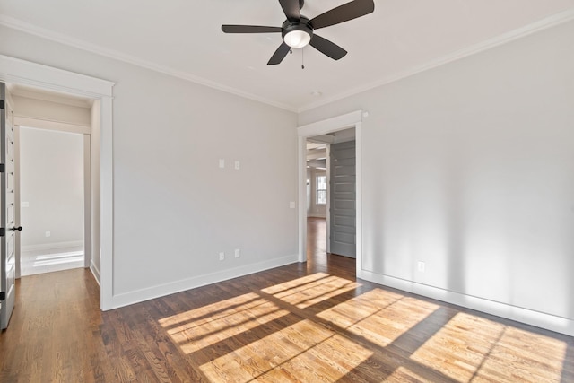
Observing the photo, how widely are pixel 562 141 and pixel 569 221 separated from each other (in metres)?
0.76

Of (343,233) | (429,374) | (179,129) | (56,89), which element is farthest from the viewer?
(343,233)

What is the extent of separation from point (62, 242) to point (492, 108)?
8890 millimetres

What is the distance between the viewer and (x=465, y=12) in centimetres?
246

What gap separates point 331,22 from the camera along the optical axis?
83.9 inches

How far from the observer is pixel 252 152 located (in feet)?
14.8

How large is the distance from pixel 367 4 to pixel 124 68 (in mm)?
2853

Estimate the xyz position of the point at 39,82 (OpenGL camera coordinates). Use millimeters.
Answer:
(-2478, 1088, -2705)

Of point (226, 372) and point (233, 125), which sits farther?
point (233, 125)

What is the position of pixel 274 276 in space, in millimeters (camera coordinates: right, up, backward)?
(-193, -1357, -4297)

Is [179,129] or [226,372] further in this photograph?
[179,129]

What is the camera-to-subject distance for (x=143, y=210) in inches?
132

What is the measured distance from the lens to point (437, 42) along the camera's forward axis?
2957 millimetres

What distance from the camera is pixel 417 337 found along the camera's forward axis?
8.12ft

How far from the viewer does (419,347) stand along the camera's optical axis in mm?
2320

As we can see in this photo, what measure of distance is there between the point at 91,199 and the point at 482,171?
19.9 ft

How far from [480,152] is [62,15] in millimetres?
4440

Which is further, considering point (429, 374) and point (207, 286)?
point (207, 286)

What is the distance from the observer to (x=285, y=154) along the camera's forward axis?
5004 mm

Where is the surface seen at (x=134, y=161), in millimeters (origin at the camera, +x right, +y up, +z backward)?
(-1861, 360, -3283)

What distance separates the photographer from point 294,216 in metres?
5.18

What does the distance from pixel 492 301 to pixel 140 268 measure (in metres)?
4.07

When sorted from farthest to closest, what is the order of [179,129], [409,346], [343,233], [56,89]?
[343,233]
[179,129]
[56,89]
[409,346]
